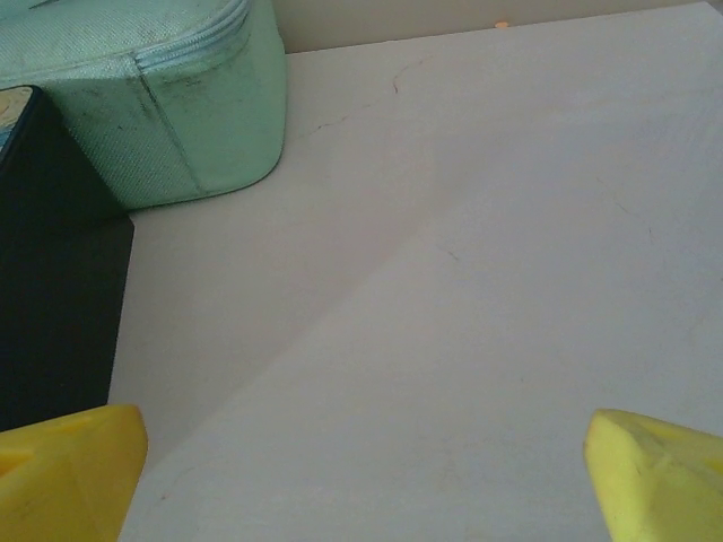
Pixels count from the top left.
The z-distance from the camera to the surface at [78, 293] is 190 mm.
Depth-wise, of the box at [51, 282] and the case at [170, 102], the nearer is the box.
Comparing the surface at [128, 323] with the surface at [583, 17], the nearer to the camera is the surface at [128, 323].
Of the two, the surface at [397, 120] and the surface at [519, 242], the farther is the surface at [397, 120].
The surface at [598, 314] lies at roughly 182 mm from the camera.
